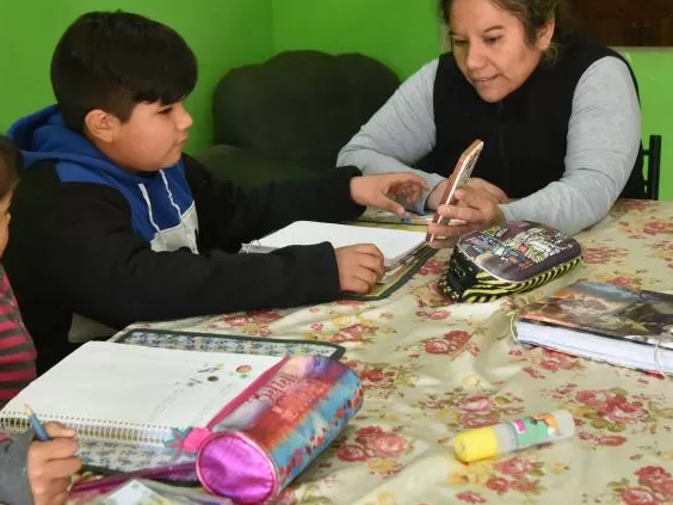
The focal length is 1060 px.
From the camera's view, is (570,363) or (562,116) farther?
(562,116)

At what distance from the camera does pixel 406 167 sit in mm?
2231

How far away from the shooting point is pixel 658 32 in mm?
4189

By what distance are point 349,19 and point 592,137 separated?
5.40 ft

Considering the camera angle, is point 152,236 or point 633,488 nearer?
point 633,488

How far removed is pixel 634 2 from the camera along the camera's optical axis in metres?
4.16

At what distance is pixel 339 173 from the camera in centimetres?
203

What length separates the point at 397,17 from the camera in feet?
11.4

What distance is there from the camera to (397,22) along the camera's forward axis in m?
3.49

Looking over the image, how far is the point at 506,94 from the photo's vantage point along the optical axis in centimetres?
220

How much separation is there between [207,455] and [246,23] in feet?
8.40

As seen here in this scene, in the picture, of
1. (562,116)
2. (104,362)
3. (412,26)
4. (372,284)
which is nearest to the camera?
(104,362)

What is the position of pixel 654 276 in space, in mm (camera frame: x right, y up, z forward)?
(503, -38, 1663)

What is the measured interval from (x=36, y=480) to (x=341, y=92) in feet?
7.86

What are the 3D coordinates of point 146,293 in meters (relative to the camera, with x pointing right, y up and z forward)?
(-0.27, -0.06, 1.51)

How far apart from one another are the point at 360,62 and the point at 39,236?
6.47 feet

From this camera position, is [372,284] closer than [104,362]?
No

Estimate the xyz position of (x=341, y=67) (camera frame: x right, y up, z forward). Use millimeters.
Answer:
(17, 585, 3327)

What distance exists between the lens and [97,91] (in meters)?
1.62

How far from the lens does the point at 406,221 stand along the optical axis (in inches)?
78.4

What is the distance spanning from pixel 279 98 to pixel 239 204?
121 cm

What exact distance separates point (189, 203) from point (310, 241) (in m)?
0.24

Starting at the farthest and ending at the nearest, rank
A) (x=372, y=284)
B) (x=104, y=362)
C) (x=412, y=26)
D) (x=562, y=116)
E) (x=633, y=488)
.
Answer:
(x=412, y=26) > (x=562, y=116) > (x=372, y=284) > (x=104, y=362) > (x=633, y=488)
